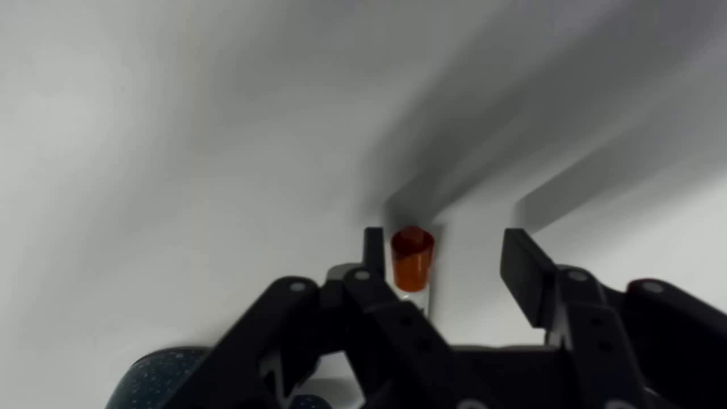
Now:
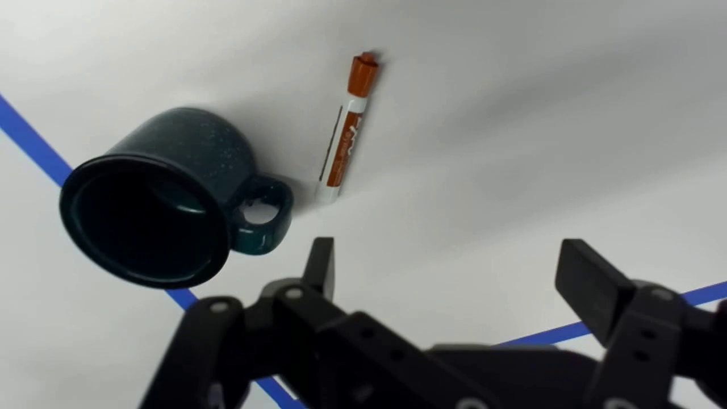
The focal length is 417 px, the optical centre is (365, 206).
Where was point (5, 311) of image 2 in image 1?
out of view
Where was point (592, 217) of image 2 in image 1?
out of view
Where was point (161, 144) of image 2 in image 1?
out of view
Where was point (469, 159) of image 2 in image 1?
hidden
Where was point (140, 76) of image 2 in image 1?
[84, 339]
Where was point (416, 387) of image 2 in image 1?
on the gripper
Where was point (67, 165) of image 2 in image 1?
out of view
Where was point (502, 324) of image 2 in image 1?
out of view
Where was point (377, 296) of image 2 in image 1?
out of view
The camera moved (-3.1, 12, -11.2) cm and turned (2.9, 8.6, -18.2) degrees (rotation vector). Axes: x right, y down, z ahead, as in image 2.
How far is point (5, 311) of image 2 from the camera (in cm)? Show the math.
Match in image 1: out of view, so can't triangulate
Depth by eye: about 44.5 cm
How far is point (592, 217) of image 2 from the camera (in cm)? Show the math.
Match in image 1: out of view, so can't triangulate
Depth by eye: about 36.5 cm
